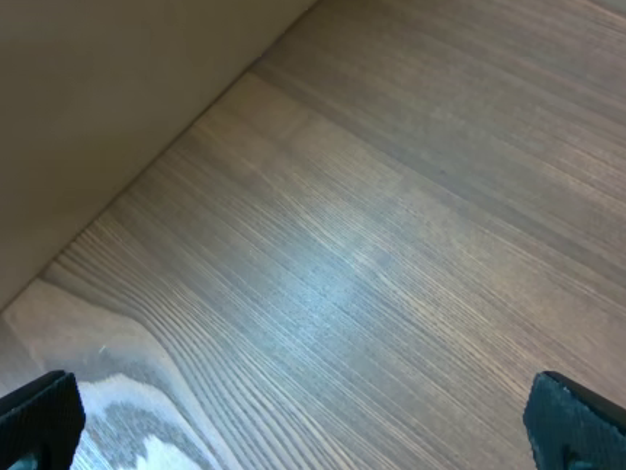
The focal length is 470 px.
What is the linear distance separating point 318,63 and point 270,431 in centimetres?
38.5

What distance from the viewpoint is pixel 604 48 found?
1.557 feet

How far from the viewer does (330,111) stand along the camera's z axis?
0.505m

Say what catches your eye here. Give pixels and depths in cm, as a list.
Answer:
- beige wall (19, 125): 38.2 cm

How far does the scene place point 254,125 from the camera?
0.515m

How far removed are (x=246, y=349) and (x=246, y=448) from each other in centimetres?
8.1

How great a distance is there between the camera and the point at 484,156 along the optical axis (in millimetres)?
455

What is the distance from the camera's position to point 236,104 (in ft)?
1.739

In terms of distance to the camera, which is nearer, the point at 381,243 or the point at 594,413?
the point at 594,413

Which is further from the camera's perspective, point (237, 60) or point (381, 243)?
point (237, 60)

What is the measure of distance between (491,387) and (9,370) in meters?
0.448

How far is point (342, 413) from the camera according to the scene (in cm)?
39.3

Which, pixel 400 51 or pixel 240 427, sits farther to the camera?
pixel 400 51

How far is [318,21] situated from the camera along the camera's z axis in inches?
21.85

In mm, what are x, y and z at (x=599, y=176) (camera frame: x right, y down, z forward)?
(261, -53, 428)

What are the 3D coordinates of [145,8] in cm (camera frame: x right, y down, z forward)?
(-14.7, -19.9, 40.7)

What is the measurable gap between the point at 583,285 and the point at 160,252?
1.283 feet

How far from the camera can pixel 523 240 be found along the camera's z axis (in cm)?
41.9
